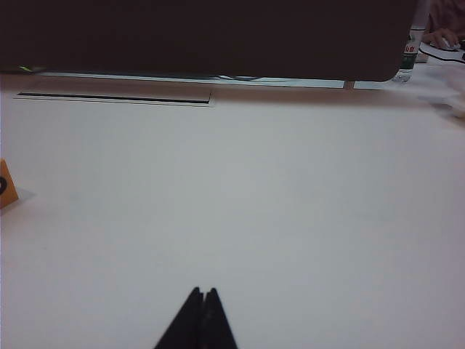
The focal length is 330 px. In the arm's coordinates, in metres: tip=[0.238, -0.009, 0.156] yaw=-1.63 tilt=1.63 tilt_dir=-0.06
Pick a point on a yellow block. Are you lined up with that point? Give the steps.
Yellow block: at (6, 184)
Where the gripper would land if it went straight down: below the picture
Gap right in the picture ≈ -0.232 m
Gap up in the picture ≈ 0.231 m
Picture right, in the arm's axes = (cos(yaw), sin(yaw)) = (cos(-1.63), sin(-1.63)) = (-0.059, -0.998)
Picture up, in the arm's axes = (-sin(yaw), cos(yaw)) = (0.998, -0.059)
Move = gap right × picture right + gap up × picture up = -0.232 × (-0.059, -0.998) + 0.231 × (0.998, -0.059) = (0.244, 0.218) m
Goal = tip + move = (0.238, -0.009) + (0.244, 0.218) = (0.482, 0.209) m
Distance to move = √(0.244² + 0.218²) = 0.327 m
Lined up (within 0.02 m)? 0.327 ≥ 0.02, so no
